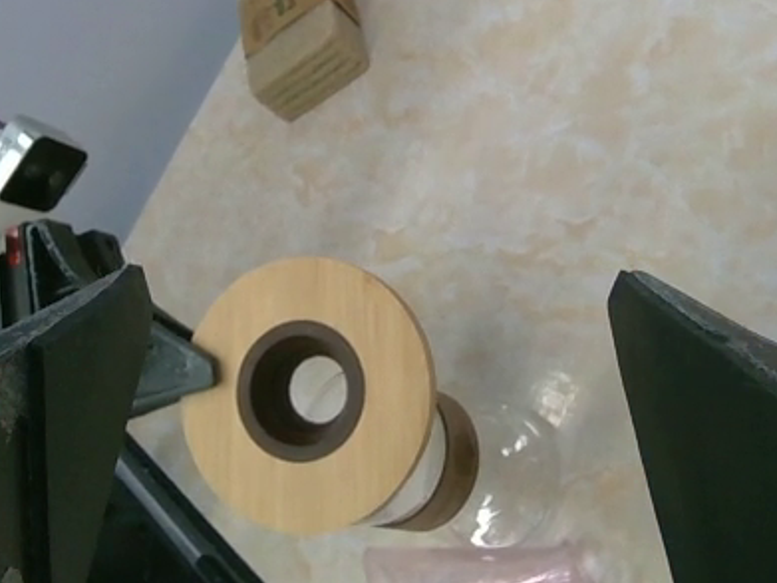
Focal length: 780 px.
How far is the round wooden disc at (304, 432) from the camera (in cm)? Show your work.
Physical span ≈ 11.8 cm
Edges: (287, 532), (334, 261)
Span in pixels = sqrt((334 - 287)^2 + (532 - 261)^2) = 275 px
Distance = focal length * physical span / span in pixels = 780 * 11.8 / 275 = 33.5 cm
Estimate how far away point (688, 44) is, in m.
0.502
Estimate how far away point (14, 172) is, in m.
0.392
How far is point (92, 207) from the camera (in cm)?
82.7
